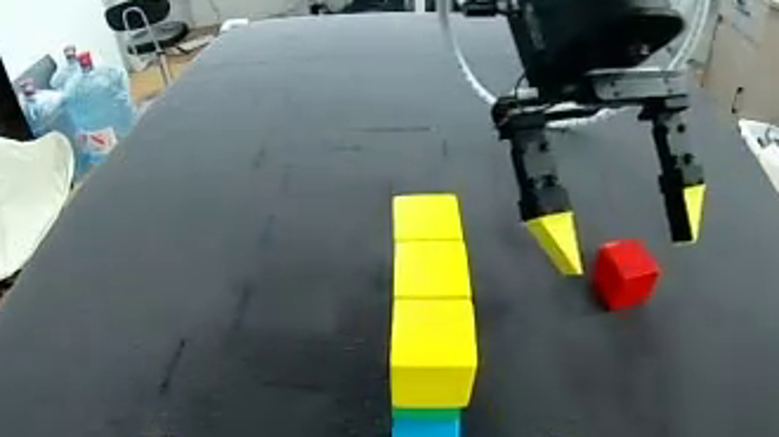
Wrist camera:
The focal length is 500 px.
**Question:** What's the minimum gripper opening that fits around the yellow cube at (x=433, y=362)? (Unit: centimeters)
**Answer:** around 3.0cm

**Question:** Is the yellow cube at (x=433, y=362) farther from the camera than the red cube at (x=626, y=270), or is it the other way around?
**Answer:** the red cube

